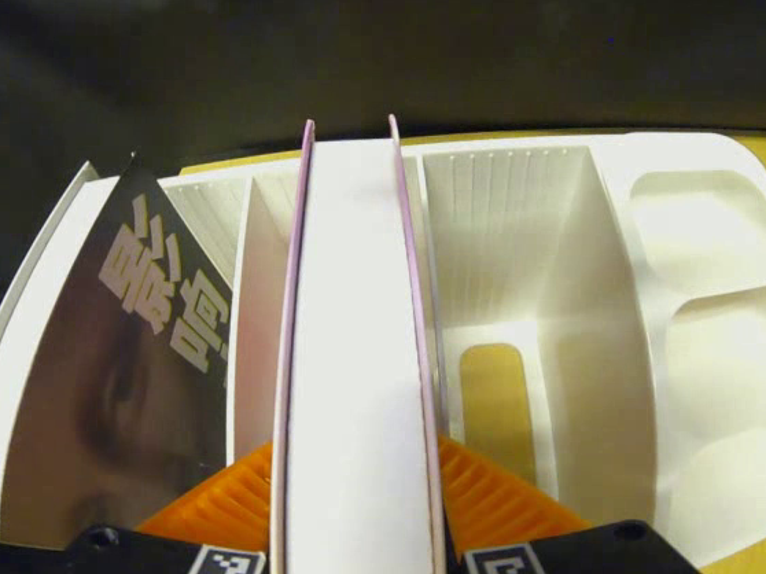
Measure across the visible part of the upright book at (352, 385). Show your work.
Real size ≈ 4.3 cm
Edges: (277, 385), (435, 385)
Size in the image = 435 − 277 = 158 px
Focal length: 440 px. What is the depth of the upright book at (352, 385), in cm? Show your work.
Distance = focal length × real size / size in the image = 440 × 4.3 / 158 = 12.0 cm
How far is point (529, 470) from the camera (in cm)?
23.5
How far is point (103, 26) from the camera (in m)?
0.266
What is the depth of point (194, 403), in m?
0.150
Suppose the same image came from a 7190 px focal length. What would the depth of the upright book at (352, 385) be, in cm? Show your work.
Distance = focal length × real size / size in the image = 7190 × 4.3 / 158 = 195.7 cm
